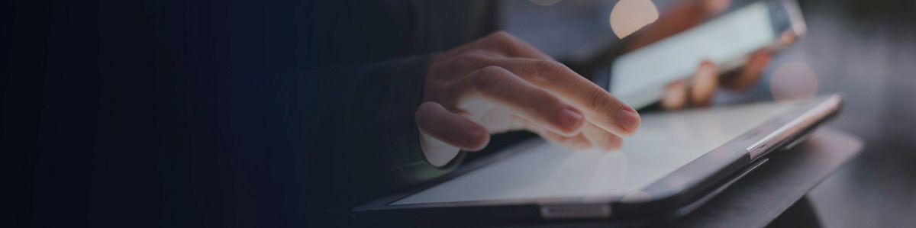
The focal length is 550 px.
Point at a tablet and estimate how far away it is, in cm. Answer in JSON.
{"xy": [620, 175], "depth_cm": 24.8}
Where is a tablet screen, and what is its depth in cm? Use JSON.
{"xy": [599, 165], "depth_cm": 28.1}
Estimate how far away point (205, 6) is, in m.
0.271
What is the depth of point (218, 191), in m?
0.266
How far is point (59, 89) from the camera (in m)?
0.237
